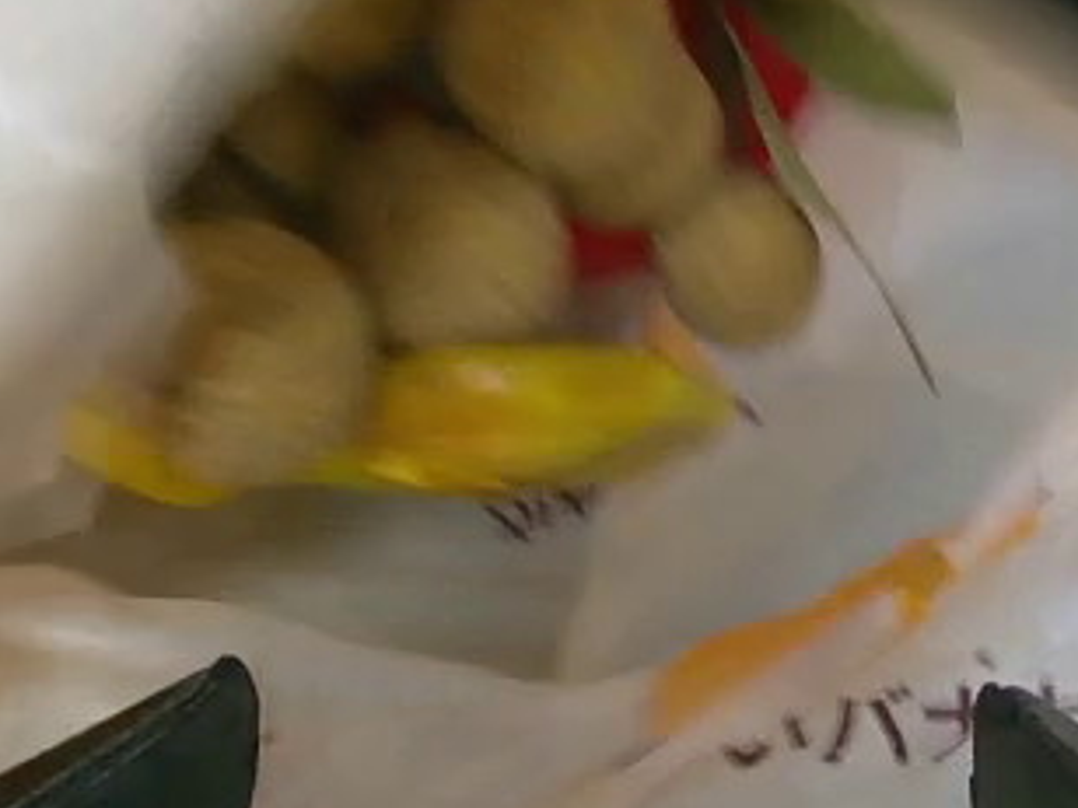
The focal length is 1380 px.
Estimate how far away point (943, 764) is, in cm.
16.7
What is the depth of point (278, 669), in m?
0.157
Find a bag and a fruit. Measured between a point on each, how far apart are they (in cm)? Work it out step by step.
Bag: at (649, 715), depth ≈ 15.9 cm
Fruit: at (743, 260), depth ≈ 16.5 cm
Gap across the image ≈ 5.5 cm
Depth gap = 16.5 − 15.9 = 0.6 cm
Straight-line distance = √(gap across the image² + depth gap²) = √(5.5² + 0.6²) = 5.5 cm
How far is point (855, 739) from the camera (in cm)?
16.4
